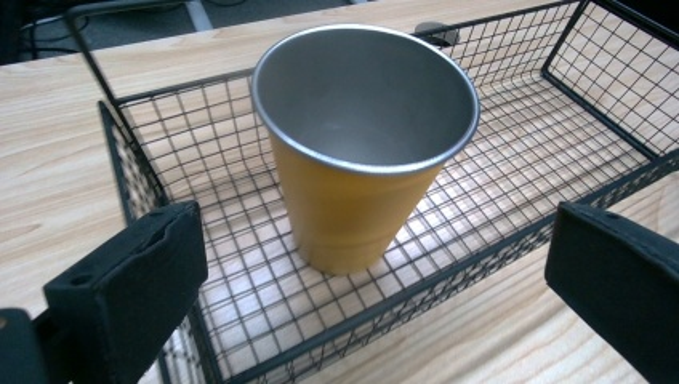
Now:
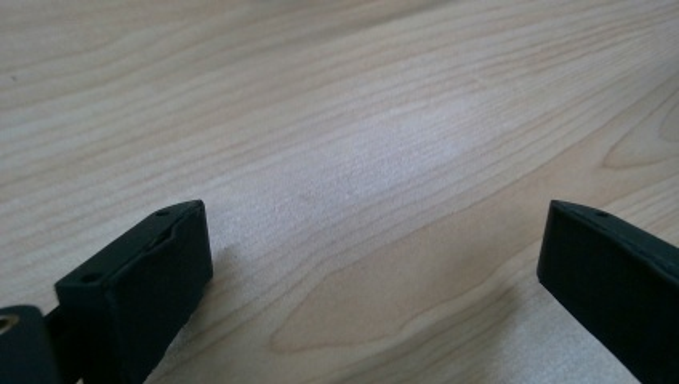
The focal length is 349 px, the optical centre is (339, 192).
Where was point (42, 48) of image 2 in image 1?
out of view
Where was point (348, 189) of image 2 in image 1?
out of view
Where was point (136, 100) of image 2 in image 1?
out of view
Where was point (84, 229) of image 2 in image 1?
out of view
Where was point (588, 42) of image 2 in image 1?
out of view
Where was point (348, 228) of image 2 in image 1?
out of view
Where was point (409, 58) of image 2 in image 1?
out of view
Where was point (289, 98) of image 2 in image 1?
out of view
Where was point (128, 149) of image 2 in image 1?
out of view
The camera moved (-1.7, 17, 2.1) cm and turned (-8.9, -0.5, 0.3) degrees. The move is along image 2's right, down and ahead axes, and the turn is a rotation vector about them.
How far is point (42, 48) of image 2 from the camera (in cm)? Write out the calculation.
In image 1: out of view, so can't triangulate
Estimated depth ~ 13.1 cm
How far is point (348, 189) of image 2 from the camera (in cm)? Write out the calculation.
In image 1: out of view, so can't triangulate
Estimated depth ~ 11.4 cm
